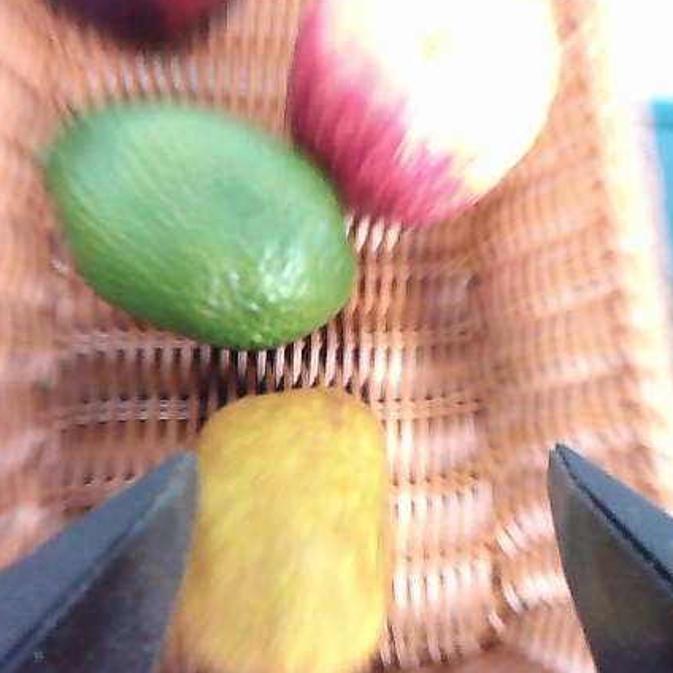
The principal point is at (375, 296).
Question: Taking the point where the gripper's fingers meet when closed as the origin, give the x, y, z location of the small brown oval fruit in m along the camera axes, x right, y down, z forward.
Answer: [-0.021, 0.022, 0.040]

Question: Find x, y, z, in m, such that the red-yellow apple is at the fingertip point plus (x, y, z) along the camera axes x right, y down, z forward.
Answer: [0.012, -0.086, 0.055]

